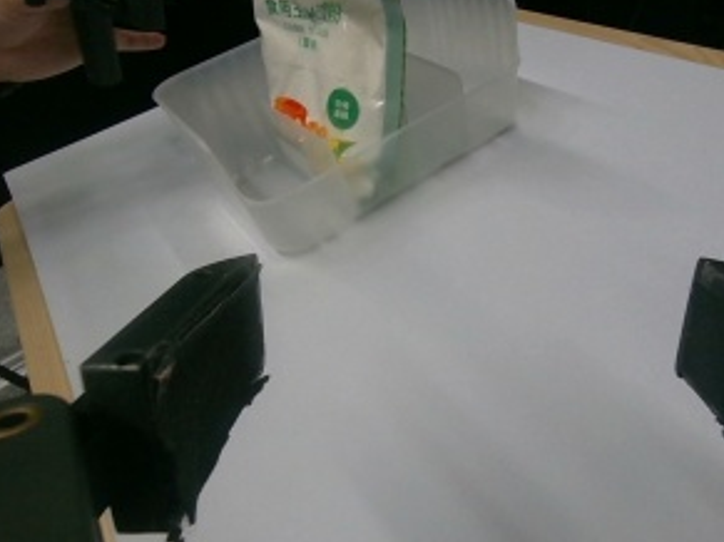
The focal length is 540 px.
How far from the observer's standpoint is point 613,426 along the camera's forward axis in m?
0.224

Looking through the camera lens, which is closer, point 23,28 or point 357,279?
point 357,279

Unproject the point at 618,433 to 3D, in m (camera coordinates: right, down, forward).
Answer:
(0.110, 0.070, 0.222)

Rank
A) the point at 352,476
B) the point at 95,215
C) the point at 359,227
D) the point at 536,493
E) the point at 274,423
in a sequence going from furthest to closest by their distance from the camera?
the point at 95,215, the point at 359,227, the point at 274,423, the point at 352,476, the point at 536,493

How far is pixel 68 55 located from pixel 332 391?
0.316 m

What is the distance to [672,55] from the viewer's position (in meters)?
0.458

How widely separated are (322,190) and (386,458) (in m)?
0.164

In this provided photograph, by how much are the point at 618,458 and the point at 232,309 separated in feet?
0.639

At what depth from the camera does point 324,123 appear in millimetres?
357

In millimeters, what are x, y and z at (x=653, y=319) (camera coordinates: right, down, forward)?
(145, 24, 255)

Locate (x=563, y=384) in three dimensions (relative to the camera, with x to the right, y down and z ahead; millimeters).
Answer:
(94, 53, 245)

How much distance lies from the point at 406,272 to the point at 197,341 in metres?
0.257

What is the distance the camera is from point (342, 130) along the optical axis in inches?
13.74

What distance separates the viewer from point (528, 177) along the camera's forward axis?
35.9cm

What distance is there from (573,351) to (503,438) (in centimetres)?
5.7

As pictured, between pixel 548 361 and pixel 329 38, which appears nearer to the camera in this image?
pixel 548 361

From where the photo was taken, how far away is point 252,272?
0.090 metres

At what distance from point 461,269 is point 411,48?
25.1cm

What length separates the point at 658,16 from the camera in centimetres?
138.4

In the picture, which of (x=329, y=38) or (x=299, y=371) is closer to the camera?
(x=299, y=371)

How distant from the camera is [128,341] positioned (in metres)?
0.070

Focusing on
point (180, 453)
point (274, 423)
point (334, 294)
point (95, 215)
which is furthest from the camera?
point (95, 215)

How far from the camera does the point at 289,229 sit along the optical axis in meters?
0.343
